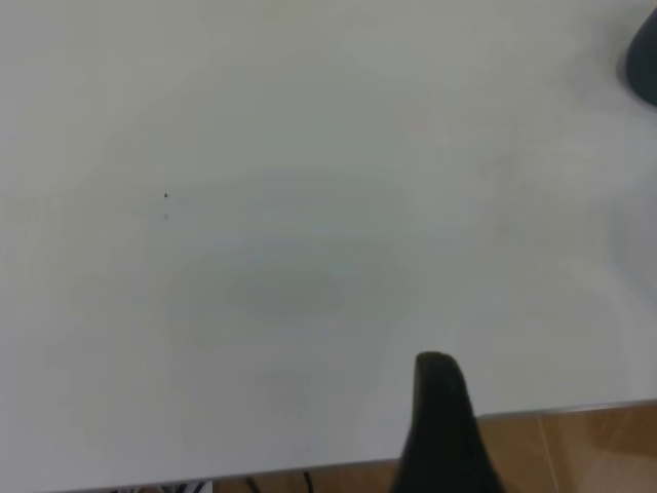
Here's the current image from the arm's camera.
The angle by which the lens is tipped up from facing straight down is 26 deg.
